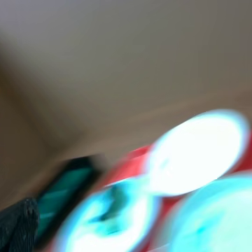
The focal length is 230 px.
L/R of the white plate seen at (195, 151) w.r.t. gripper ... Right
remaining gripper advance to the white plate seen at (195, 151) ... 30.1 centimeters
